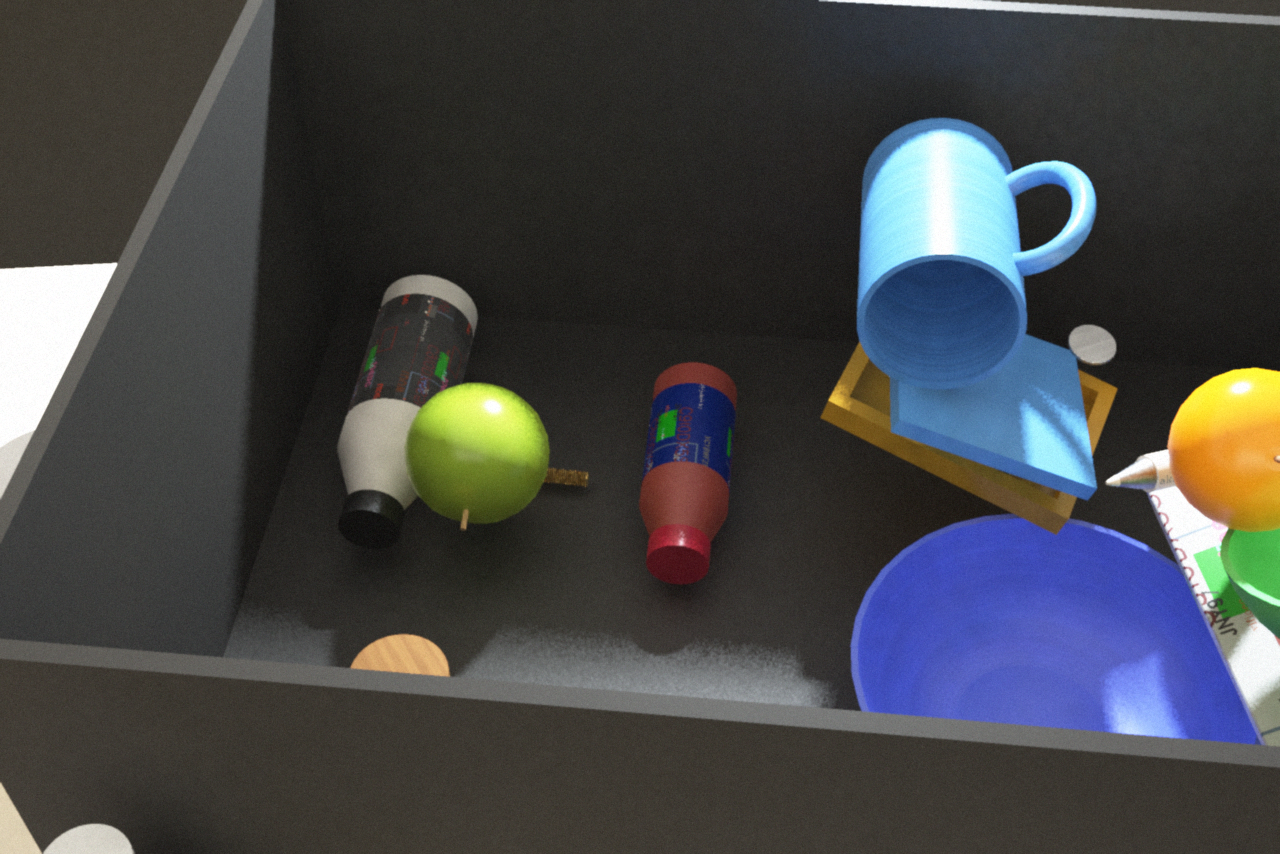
How far away does the tile near (1009,419) sit from the point where this was shot?
That's 0.701 meters.

How far away does the mug near (956,217) sit from the point where this was shot?
That's 0.666 meters.

How far away does the bottle near (392,397) sit from the point where this was shot?
That's 0.779 meters.

How far away does point (1142,552) sit from the point where this was shot?
That's 0.715 meters.

How far away does point (1145,541) sit from the point where this was shot?
That's 0.784 meters.

How far away does point (156,253) sit from the point where this was shot?
That's 0.619 meters.

